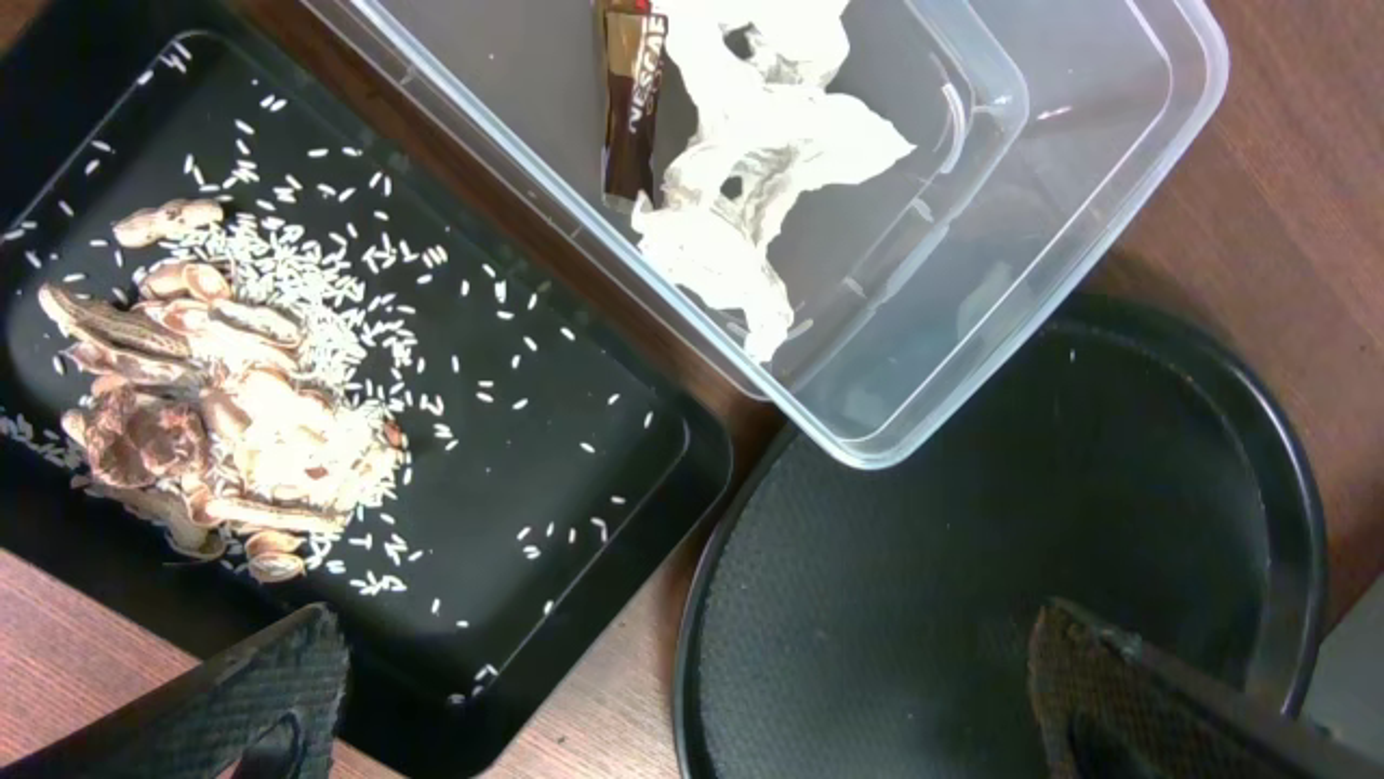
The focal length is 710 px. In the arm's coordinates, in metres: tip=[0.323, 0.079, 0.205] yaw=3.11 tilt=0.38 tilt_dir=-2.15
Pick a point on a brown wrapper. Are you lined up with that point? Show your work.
Brown wrapper: pixel (628, 152)
Going straight down, the gripper lands at: (591, 404)
Offset right in the image ≈ 0.010 m
Offset up in the image ≈ 0.098 m
Image right, in the arm's axes = (cos(yaw), sin(yaw)) = (cos(3.11), sin(3.11)) = (-1.000, 0.032)
Image up, in the arm's axes = (-sin(yaw), cos(yaw)) = (-0.032, -1.000)
Move = offset right × image right + offset up × image up = 0.010 × (-1.000, 0.032) + 0.098 × (-0.032, -1.000) = (-0.013, -0.098) m
Target = tip + move = (0.323, 0.079) + (-0.013, -0.098) = (0.310, -0.019) m
Length of the move = √((-0.013)² + (-0.098)²) = 0.099 m
Lined up (within 0.02 m)? 0.099 ≥ 0.02, so no
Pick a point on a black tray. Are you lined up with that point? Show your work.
Black tray: pixel (1108, 490)
Going straight down, the gripper lands at: (591, 404)
Offset right in the image ≈ 0.269 m
Offset up in the image ≈ -0.050 m
Image right, in the arm's axes = (cos(yaw), sin(yaw)) = (cos(3.11), sin(3.11)) = (-1.000, 0.032)
Image up, in the arm's axes = (-sin(yaw), cos(yaw)) = (-0.032, -1.000)
Move = offset right × image right + offset up × image up = 0.269 × (-1.000, 0.032) + (-0.050) × (-0.032, -1.000) = (-0.267, 0.059) m
Target = tip + move = (0.323, 0.079) + (-0.267, 0.059) = (0.056, 0.138) m
Length of the move = √((-0.267)² + 0.059²) = 0.273 m
Lined up (within 0.02 m)? 0.273 ≥ 0.02, so no
